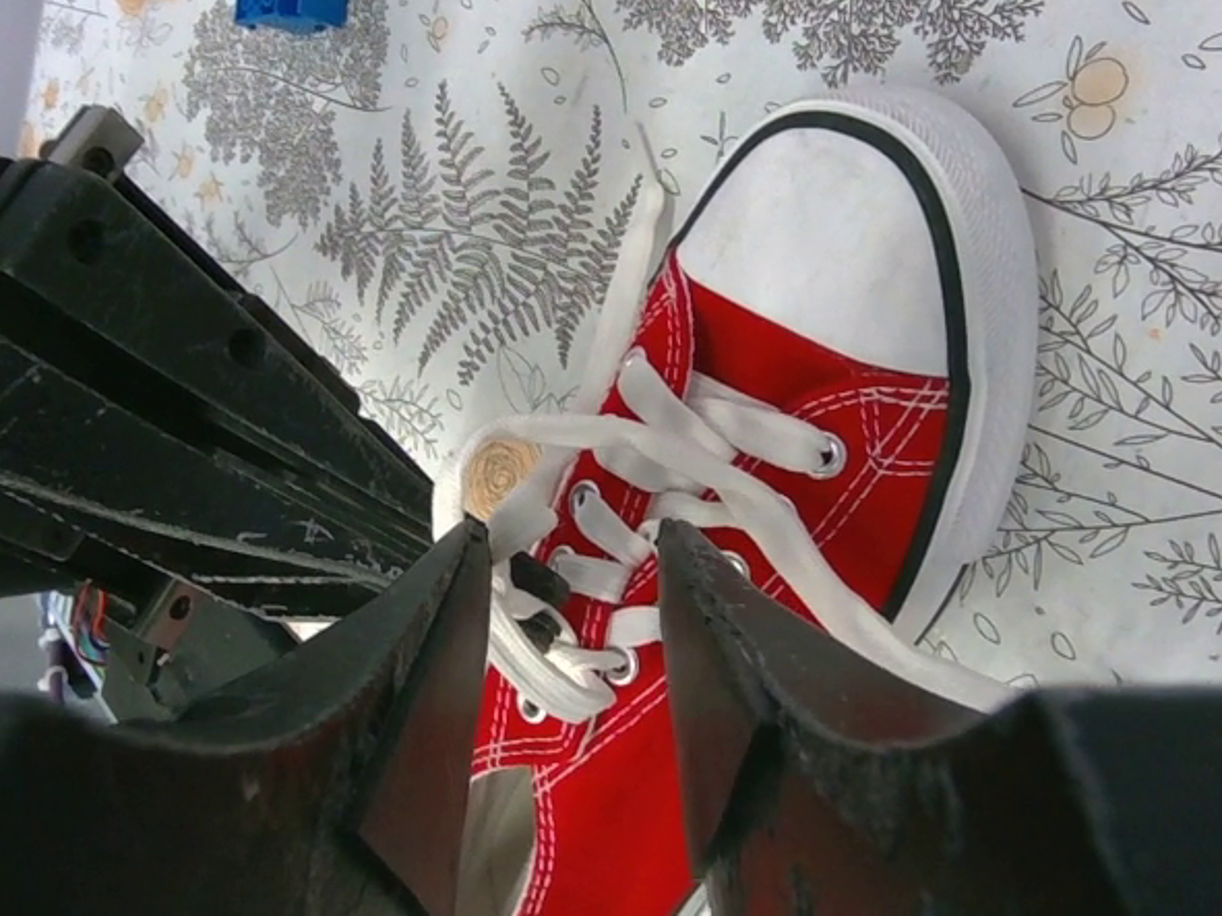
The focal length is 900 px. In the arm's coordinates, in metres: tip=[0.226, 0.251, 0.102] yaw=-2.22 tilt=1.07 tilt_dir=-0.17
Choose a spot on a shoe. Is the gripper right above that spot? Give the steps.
Shoe: at (797, 414)
Spot straight below the gripper: (826, 508)
Error right in the image ~ 0.015 m (measured parallel to the ground, though from here the point appears left of the landing spot)
Error up in the image ~ 0.021 m
Image right, in the arm's axes = (cos(yaw), sin(yaw)) = (cos(-2.22), sin(-2.22)) = (-0.605, -0.797)
Image up, in the arm's axes = (-sin(yaw), cos(yaw)) = (0.797, -0.605)
Move = error right * image right + error up * image up = 0.015 * (-0.605, -0.797) + 0.021 * (0.797, -0.605) = (0.008, -0.025) m
New position = tip + move = (0.226, 0.251) + (0.008, -0.025) = (0.234, 0.226) m
Distance to move = sqrt(0.008**2 + (-0.025)**2) = 0.026 m
Lined up (within 0.02 m)? 0.026 >= 0.02, so no
